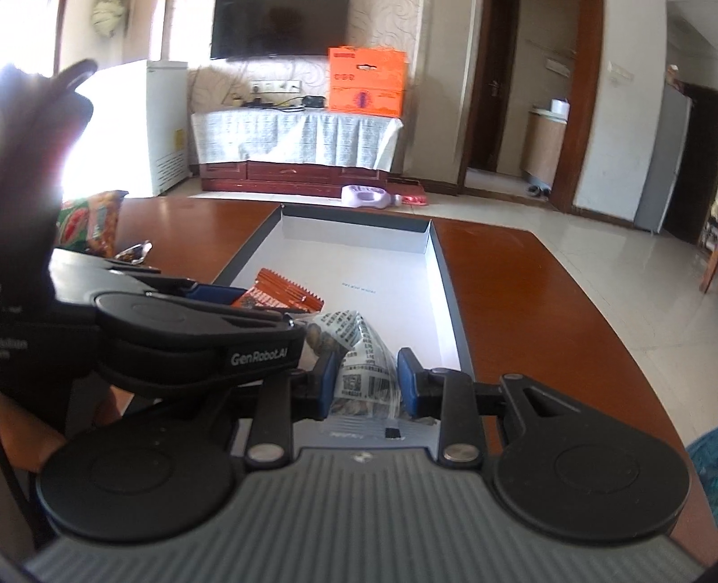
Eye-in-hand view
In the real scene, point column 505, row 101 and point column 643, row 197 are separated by 1.78 m, point to point.
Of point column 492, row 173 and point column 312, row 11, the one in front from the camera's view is point column 312, row 11.
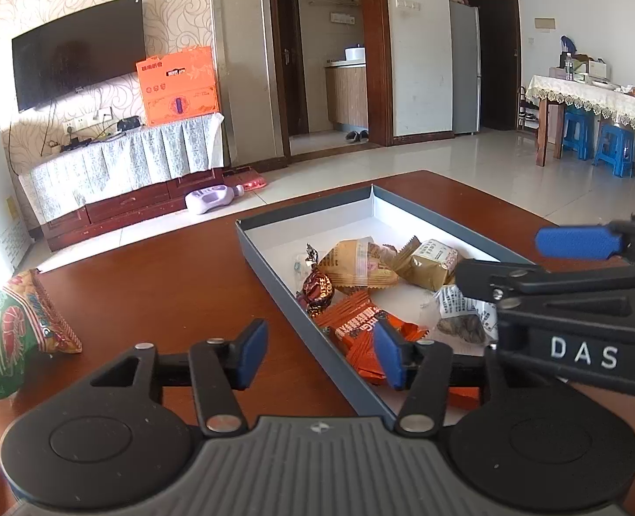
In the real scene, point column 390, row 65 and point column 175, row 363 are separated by 2.94 m, point to point.
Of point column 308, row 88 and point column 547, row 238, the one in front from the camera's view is point column 547, row 238.
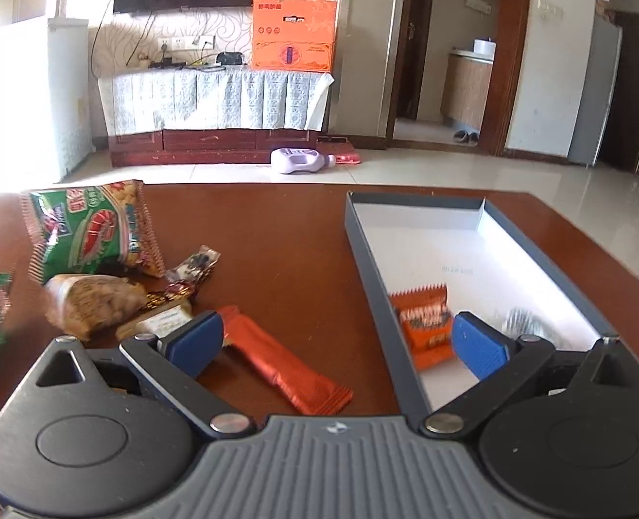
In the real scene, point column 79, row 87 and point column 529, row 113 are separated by 3.26 m, point to point.
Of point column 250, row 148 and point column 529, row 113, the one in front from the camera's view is point column 250, row 148.
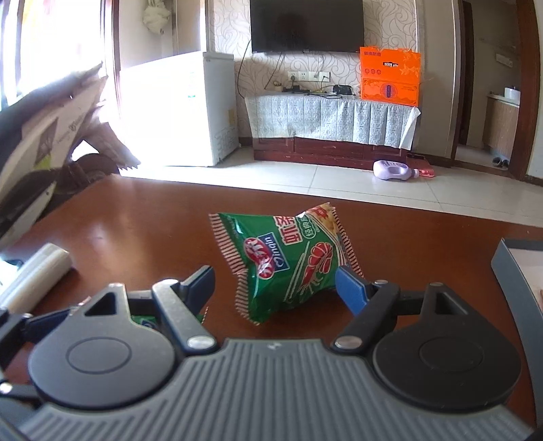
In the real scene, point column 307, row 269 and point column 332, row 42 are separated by 2.07 m, point to point.
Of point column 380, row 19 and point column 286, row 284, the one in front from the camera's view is point column 286, row 284.
